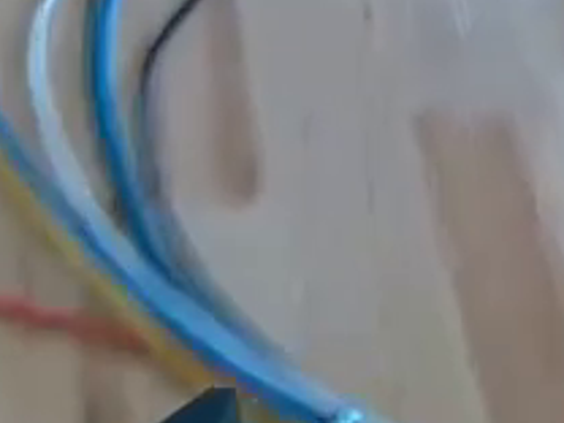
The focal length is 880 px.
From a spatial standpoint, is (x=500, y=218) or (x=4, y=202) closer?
(x=4, y=202)

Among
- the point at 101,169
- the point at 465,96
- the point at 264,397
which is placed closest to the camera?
the point at 264,397

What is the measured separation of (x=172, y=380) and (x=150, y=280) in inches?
0.92

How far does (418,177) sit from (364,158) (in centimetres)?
1.5

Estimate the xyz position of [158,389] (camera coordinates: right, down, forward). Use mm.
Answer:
(-24, 36, 176)

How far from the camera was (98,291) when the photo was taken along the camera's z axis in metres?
0.185

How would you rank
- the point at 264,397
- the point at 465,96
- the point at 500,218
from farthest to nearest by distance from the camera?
the point at 465,96
the point at 500,218
the point at 264,397

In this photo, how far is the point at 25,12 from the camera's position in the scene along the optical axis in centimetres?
22.2

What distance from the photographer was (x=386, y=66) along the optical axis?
9.64 inches

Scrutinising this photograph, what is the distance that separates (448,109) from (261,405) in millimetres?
105

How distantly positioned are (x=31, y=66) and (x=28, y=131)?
0.019 m

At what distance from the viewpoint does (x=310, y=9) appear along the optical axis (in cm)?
25.0

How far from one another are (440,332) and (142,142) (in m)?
0.082

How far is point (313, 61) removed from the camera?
238 mm

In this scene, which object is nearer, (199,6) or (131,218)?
(131,218)

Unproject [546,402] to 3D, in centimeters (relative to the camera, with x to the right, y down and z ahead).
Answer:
(6.1, 4.4, 19.6)

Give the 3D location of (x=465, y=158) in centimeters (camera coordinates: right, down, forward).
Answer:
(4.9, -1.4, 23.2)

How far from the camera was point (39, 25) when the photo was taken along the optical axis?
0.726 feet

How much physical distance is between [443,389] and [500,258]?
4.1cm

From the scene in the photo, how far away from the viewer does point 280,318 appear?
19.1cm

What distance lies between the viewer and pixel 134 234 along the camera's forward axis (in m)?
0.194

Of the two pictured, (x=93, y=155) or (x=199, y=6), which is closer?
(x=93, y=155)

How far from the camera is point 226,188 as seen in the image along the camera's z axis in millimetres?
208
